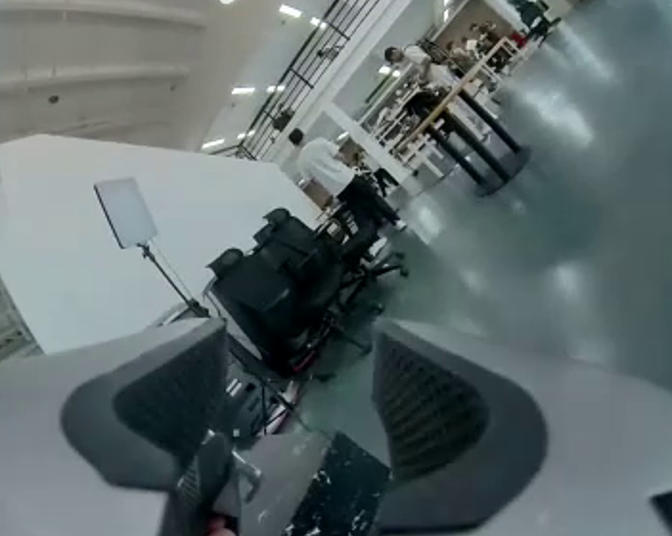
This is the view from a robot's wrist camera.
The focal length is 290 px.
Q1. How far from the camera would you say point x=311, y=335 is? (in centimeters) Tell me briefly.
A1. From the lens, point x=311, y=335 is about 261.3 centimeters away.

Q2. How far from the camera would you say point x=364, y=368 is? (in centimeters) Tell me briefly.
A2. From the lens, point x=364, y=368 is about 180.3 centimeters away.

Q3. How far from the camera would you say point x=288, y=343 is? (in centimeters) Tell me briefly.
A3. From the lens, point x=288, y=343 is about 250.1 centimeters away.

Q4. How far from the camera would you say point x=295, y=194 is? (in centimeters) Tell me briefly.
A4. From the lens, point x=295, y=194 is about 479.0 centimeters away.

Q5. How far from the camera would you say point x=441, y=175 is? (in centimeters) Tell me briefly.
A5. From the lens, point x=441, y=175 is about 363.2 centimeters away.

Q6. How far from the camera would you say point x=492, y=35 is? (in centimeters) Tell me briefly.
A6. From the lens, point x=492, y=35 is about 579.8 centimeters away.

